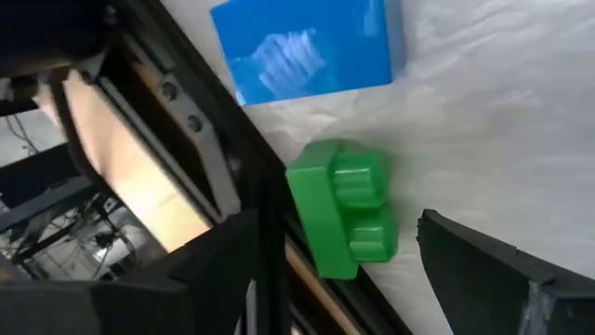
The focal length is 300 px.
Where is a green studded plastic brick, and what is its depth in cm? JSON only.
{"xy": [337, 173], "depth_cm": 12.9}
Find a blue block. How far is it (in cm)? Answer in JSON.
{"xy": [304, 46], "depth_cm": 9.8}
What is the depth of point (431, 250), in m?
0.089
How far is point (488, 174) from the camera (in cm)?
13.2
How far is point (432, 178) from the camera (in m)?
0.142
